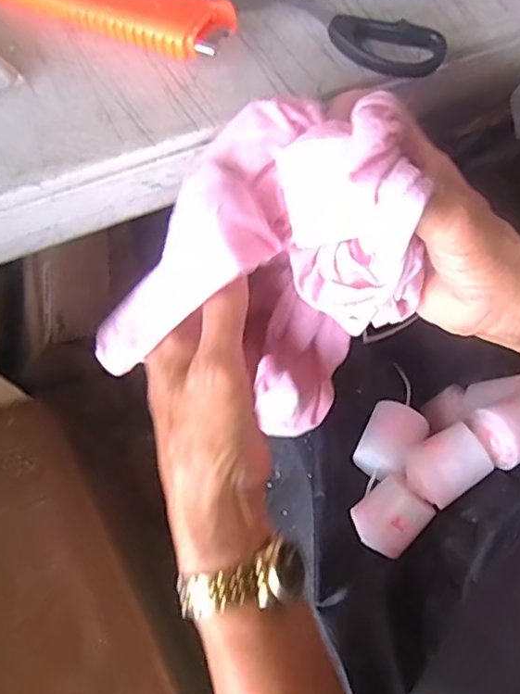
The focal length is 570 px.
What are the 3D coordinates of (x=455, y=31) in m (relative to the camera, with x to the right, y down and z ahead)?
(0.110, -0.178, 0.314)

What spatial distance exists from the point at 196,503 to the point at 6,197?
0.171 meters

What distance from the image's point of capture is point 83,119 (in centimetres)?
28.6

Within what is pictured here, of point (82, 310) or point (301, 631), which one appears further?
point (82, 310)

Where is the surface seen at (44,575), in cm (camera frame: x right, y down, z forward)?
(-15.6, 16.6, 41.9)

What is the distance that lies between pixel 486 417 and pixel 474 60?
0.206 m

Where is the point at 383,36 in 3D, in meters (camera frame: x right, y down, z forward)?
(0.067, -0.169, 0.303)

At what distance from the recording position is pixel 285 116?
258 mm

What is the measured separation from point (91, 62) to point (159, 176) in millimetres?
71

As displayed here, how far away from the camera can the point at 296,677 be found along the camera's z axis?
25.4 centimetres

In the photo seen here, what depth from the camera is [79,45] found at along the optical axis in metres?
0.300

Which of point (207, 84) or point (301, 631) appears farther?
point (207, 84)

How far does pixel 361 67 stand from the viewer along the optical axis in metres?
0.301

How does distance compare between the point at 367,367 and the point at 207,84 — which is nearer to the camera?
the point at 207,84

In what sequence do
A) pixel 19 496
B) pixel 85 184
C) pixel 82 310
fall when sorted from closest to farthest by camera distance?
pixel 85 184
pixel 19 496
pixel 82 310

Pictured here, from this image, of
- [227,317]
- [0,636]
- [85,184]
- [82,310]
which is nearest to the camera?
[227,317]

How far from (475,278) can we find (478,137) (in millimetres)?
757

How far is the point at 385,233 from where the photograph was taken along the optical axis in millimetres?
233

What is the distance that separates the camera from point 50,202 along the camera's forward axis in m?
0.283

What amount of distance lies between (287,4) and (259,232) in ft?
0.489

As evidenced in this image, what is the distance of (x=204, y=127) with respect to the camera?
0.288 metres

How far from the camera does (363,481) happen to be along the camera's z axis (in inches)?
15.06

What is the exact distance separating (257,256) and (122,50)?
147 millimetres
